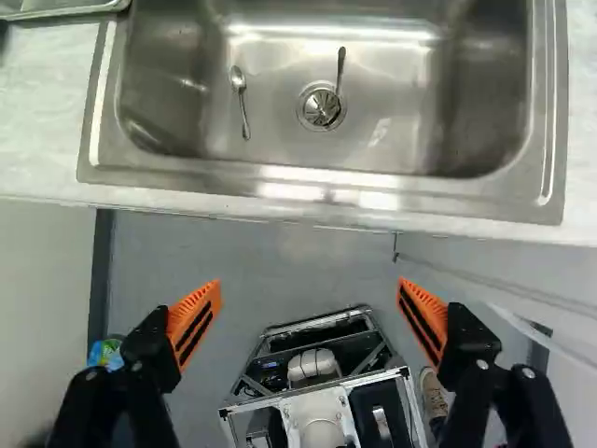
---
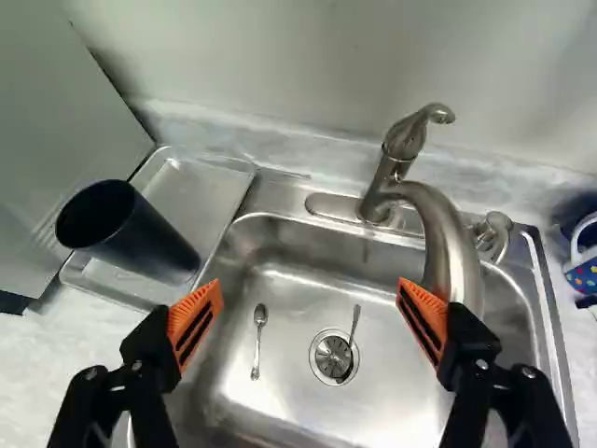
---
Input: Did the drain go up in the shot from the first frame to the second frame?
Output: no
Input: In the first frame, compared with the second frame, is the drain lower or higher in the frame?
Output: higher
